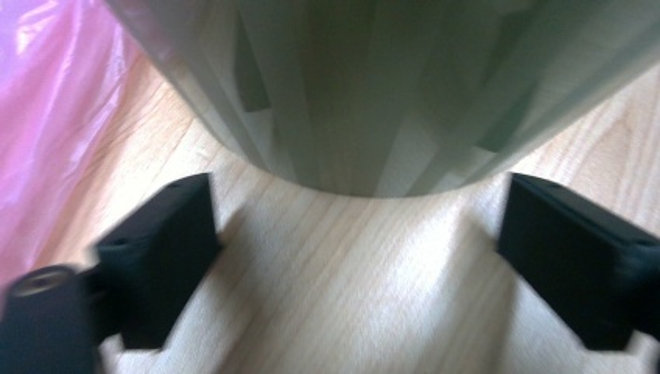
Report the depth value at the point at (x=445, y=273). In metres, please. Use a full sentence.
The distance from the camera to the point at (x=445, y=273) is 0.099 metres.
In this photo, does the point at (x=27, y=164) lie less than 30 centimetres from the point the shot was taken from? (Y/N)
Y.
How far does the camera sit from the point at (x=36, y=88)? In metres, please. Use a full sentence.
Relative to the camera, the point at (x=36, y=88) sits at a depth of 0.125 metres.
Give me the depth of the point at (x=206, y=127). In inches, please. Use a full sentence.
The estimated depth of the point at (x=206, y=127) from the camera is 4.5 inches.
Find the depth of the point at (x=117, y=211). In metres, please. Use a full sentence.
The point at (x=117, y=211) appears at a camera distance of 0.106 metres.
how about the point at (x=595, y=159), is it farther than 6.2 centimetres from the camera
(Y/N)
Y.
